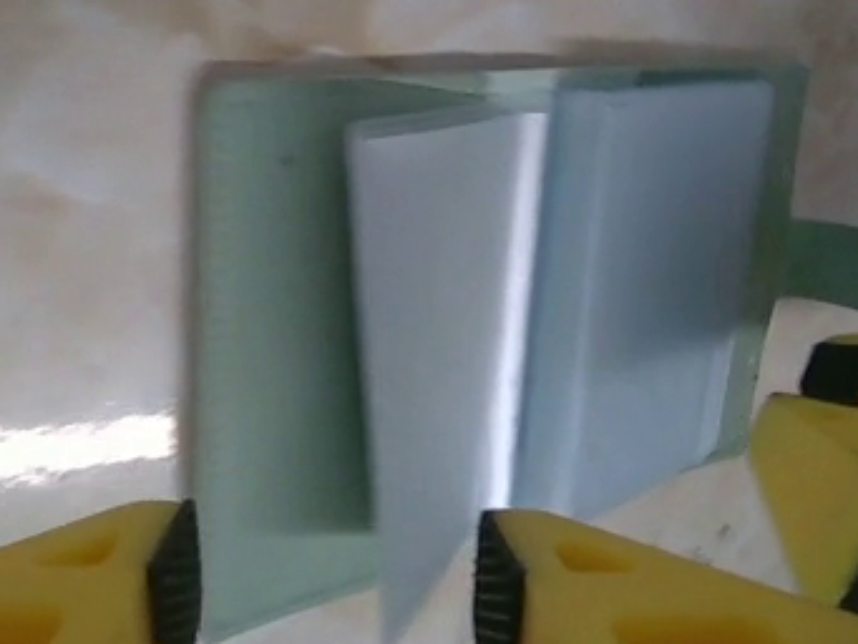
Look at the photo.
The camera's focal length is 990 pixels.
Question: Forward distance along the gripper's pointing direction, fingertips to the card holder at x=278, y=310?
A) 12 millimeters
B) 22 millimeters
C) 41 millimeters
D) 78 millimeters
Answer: D)

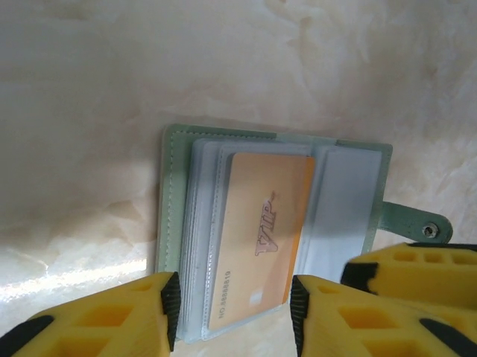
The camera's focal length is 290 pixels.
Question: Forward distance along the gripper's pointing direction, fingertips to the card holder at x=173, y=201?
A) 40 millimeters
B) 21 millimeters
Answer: A)

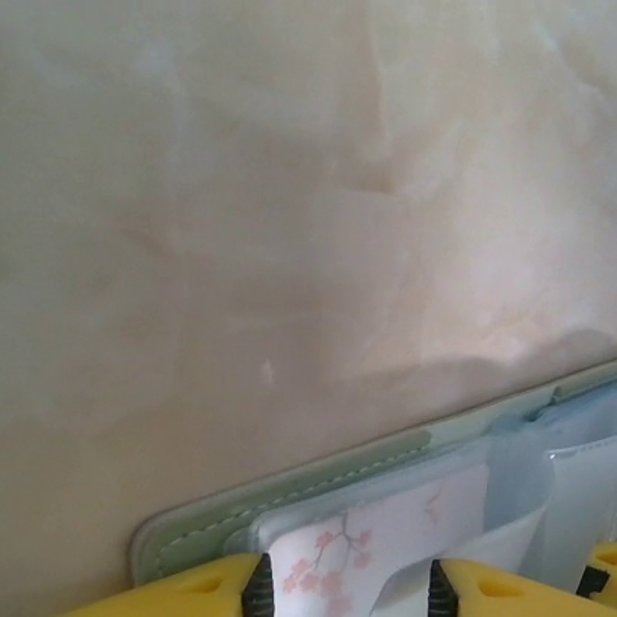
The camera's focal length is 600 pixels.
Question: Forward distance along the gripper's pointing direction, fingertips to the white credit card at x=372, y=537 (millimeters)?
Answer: 18 millimeters

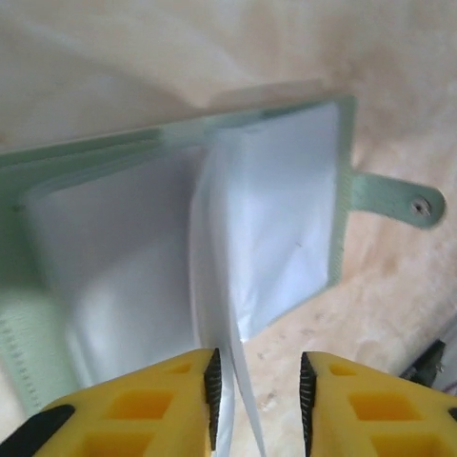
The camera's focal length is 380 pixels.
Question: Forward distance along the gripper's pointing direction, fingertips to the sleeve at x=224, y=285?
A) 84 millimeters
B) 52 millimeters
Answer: B)

